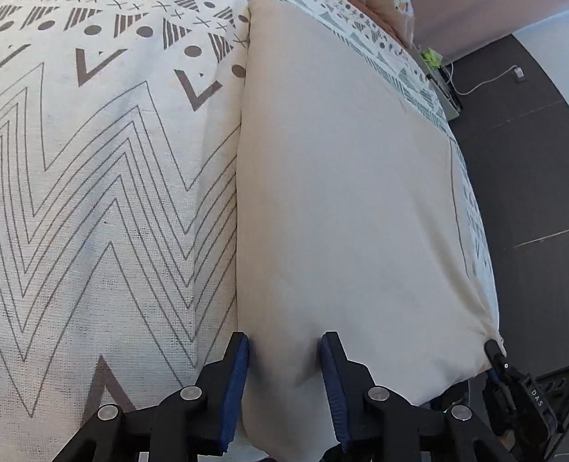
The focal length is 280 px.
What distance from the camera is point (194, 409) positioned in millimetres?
64

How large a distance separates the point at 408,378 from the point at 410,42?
48.04 inches

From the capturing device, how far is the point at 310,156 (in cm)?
18.0

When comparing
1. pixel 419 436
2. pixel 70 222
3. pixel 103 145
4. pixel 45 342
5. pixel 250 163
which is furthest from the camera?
pixel 250 163

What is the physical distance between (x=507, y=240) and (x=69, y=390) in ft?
5.49

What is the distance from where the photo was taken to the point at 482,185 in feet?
4.33

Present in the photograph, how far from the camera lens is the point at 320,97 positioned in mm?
212

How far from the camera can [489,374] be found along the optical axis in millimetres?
238

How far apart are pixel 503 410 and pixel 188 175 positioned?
39.9 cm

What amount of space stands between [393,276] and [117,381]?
0.19 metres

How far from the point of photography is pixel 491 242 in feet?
4.04

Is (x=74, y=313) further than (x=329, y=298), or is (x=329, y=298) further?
(x=329, y=298)

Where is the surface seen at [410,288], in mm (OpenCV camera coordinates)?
(102, 44, 207)

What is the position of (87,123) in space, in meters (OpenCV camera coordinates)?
(-0.106, -0.063, 0.118)

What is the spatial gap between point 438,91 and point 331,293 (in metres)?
1.65

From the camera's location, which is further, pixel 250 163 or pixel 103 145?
pixel 250 163

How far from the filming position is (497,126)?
4.088 feet

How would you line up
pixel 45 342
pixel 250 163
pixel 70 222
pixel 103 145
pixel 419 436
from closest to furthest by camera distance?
1. pixel 419 436
2. pixel 45 342
3. pixel 70 222
4. pixel 103 145
5. pixel 250 163

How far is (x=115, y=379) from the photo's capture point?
0.09 meters

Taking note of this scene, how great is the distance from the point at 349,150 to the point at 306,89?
0.06 metres

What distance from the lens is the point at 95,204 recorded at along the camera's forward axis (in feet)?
0.36

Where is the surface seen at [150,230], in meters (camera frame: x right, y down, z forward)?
(-0.065, -0.002, 0.126)
